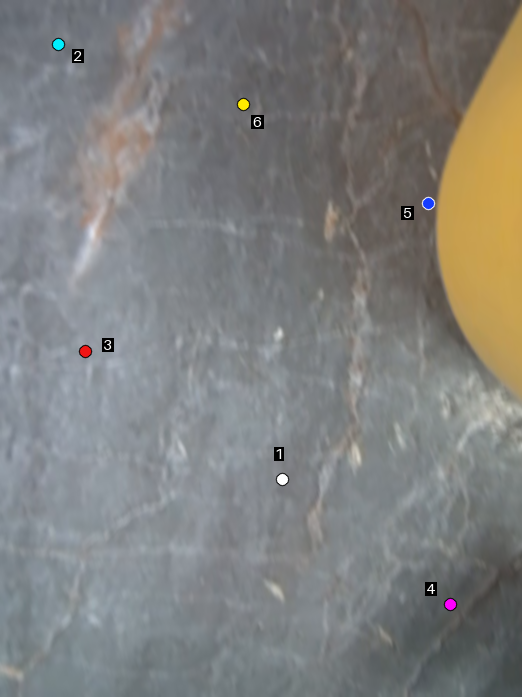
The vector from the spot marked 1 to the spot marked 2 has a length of 3.5in.
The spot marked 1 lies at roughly 4.2in from the camera.
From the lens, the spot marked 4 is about 4.4in away.
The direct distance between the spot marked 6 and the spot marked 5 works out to 1.5in.
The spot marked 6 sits 3.5in from the camera.
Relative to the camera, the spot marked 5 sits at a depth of 3.6in.
